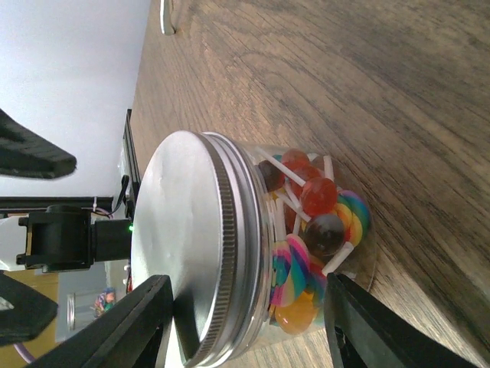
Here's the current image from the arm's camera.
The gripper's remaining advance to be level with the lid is 0.6 cm.
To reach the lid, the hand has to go left.
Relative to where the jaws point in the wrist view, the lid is 2.5 cm up.
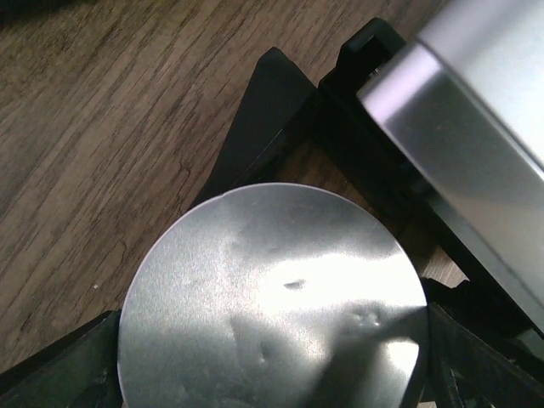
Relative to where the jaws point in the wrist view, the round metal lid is 1.4 cm up.
